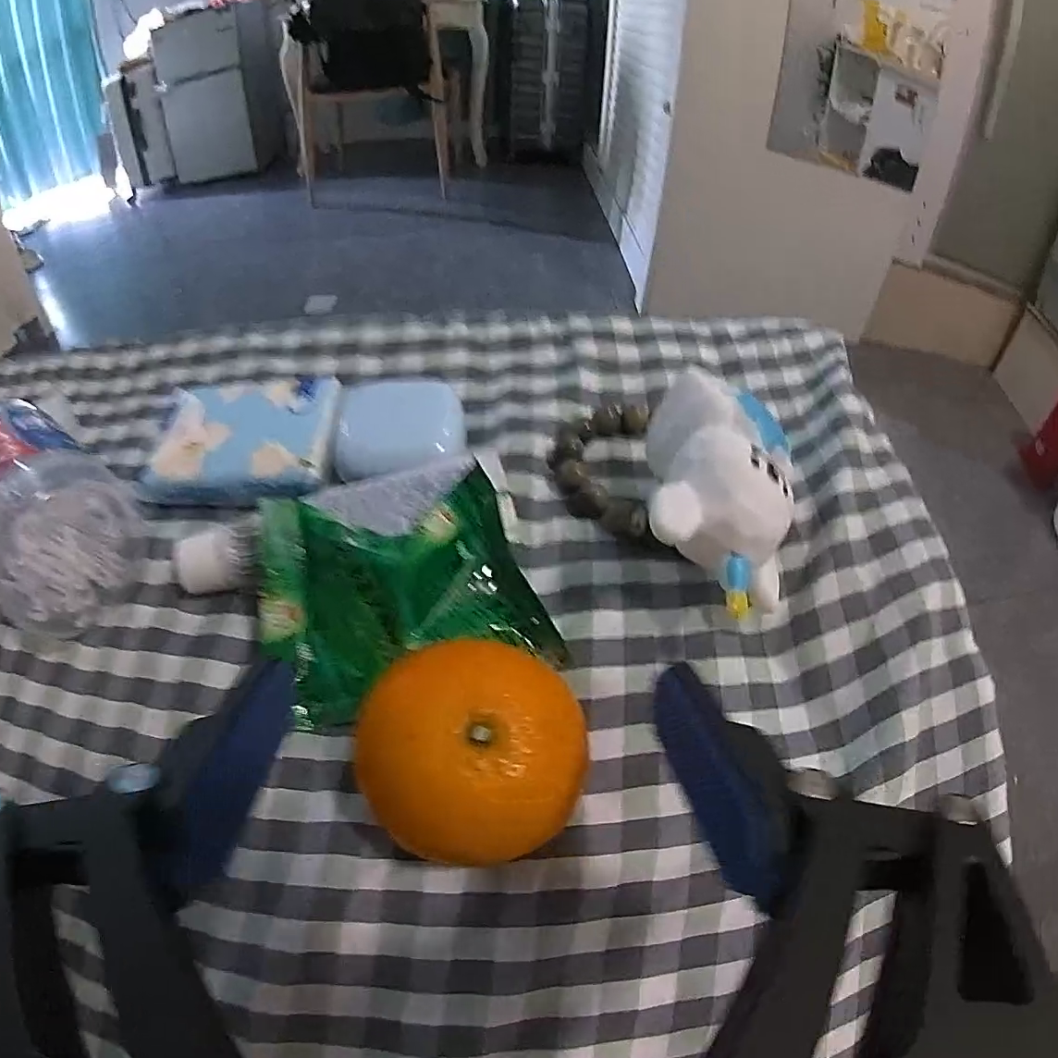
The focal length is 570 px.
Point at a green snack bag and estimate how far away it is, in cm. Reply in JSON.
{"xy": [383, 577], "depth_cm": 15.6}
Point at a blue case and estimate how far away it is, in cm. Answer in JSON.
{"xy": [399, 429], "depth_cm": 20.4}
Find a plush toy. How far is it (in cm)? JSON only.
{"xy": [725, 475], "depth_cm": 14.7}
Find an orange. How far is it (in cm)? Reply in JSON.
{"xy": [471, 753], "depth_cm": 10.9}
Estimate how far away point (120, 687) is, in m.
0.157
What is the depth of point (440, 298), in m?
1.239
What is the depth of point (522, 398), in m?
0.232
